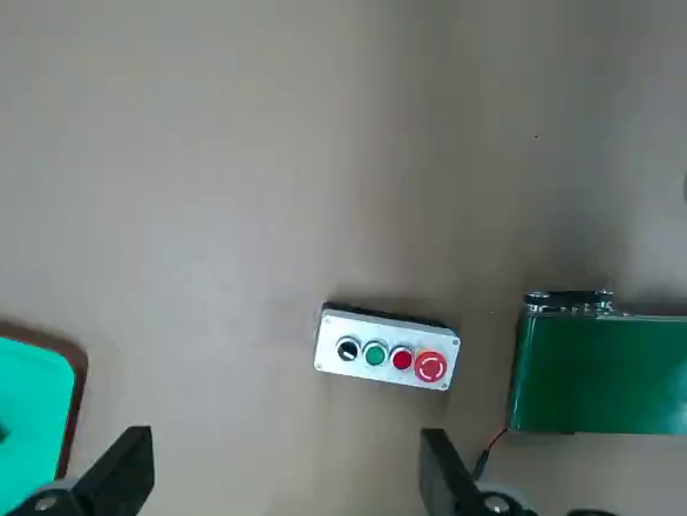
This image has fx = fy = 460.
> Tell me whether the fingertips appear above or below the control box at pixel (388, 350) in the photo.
In the photo, the fingertips are below the control box at pixel (388, 350).
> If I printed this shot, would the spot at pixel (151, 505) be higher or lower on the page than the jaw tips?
In the shot, the spot at pixel (151, 505) appears lower than the jaw tips.
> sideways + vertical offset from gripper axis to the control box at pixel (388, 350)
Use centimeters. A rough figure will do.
The gripper should go 9 cm right and 7 cm down.
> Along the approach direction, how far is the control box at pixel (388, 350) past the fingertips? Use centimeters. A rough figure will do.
Looks like 39 cm.
